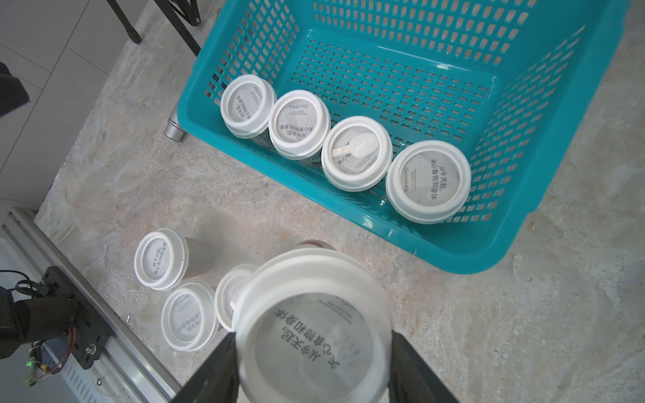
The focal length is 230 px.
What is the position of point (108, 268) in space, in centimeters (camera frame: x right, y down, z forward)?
(-37.4, 9.7, 41.1)

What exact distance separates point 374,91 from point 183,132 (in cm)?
32.9

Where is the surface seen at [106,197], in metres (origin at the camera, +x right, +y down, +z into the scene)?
(-0.407, -0.027, 0.446)

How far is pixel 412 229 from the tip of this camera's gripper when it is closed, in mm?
174

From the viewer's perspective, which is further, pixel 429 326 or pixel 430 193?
pixel 429 326

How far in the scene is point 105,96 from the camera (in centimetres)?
50.4

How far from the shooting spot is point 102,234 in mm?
430

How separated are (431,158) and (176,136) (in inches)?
15.94

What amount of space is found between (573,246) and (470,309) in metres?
0.12

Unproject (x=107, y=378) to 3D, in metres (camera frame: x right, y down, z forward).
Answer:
(-0.339, 0.256, 0.371)

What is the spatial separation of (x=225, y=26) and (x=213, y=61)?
40mm

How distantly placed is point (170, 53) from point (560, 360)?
29.06 inches

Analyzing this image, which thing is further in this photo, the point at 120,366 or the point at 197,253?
the point at 120,366

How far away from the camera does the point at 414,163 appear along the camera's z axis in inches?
8.62

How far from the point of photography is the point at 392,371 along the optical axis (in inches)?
3.49

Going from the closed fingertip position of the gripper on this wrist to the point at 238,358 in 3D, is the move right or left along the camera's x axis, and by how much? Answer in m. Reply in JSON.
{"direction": "left", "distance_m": 0.029}

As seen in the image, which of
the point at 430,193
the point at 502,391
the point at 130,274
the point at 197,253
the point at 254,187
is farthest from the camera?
the point at 130,274

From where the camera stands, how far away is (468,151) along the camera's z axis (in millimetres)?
269

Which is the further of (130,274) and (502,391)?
(130,274)

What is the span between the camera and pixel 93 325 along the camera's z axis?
1.253ft

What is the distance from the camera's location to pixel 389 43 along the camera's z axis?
1.035 feet

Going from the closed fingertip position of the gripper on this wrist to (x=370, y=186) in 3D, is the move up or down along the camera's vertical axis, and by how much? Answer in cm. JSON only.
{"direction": "up", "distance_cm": 7.5}

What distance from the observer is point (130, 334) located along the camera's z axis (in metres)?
0.38

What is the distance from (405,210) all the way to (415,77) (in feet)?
0.66

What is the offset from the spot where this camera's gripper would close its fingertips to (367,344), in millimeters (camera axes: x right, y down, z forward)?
(21, -1, -5)

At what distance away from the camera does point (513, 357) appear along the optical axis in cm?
23.3

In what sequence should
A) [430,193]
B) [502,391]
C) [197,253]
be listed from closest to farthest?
1. [430,193]
2. [502,391]
3. [197,253]
